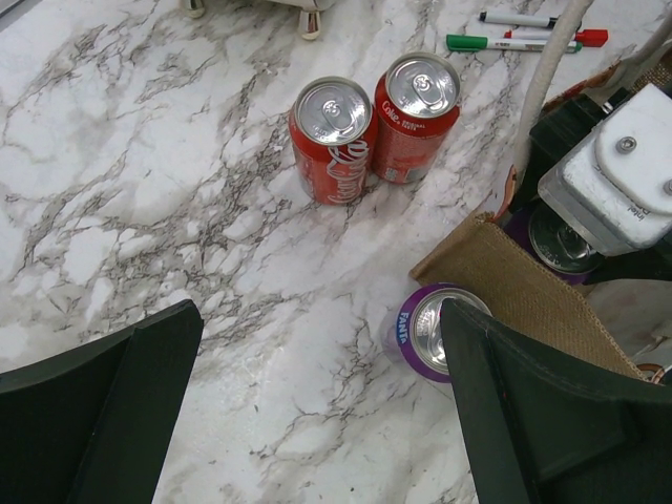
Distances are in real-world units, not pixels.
- direct distance the spot at pixel <217, 272>–the spot at pixel <502, 108>: 325 millimetres
- the spot at pixel <427, 43> distance from lens: 430 millimetres
- the spot at pixel <91, 181> to the spot at pixel <427, 43> dist: 366 millimetres
- measured depth of the spot at pixel <7, 278>: 372 millimetres
- depth at the spot at pixel <217, 272>: 376 millimetres
